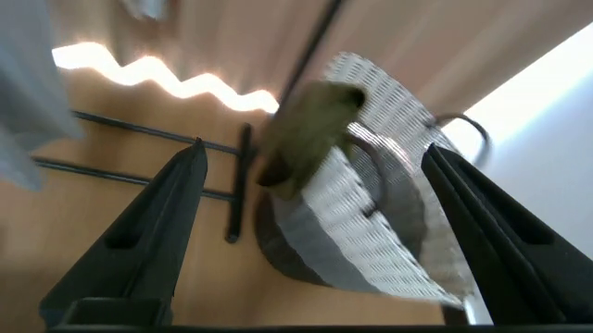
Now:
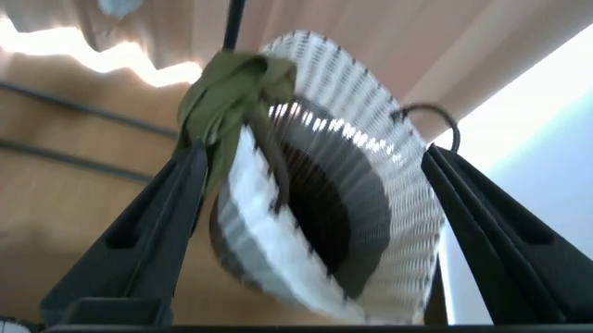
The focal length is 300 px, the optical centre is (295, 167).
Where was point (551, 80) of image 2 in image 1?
[535, 87]
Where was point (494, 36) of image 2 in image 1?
[490, 51]
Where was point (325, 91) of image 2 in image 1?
hidden
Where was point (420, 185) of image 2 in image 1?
hidden
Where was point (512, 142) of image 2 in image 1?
[505, 139]
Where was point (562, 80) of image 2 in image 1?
[545, 88]
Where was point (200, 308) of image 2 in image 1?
[258, 302]
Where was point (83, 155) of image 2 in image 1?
[131, 169]
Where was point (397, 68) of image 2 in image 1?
[406, 77]
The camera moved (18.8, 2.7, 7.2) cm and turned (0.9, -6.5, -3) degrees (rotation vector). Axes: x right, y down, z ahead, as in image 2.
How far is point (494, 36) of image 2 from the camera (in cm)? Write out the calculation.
Match in image 1: (490, 51)
Lens distortion: small
With the camera's turn undone = (490, 51) rotated by (-0.9, 6.5, 3) degrees = (548, 59)
Parallax in x = 548 - 494 = 54 px
Pixels from centre = 548 - 295 = 253 px
Depth = (focal length * move right - pixels from centre * move ahead) / parallax = (300 * 18.8 - 253 * 7.2) / 54 = (5640 - 1821.6) / 54 = 3818.4 / 54 = 70.7 cm
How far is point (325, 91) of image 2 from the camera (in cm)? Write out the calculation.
Match in image 1: hidden, so can't triangulate
Estimated depth ~ 63.5 cm
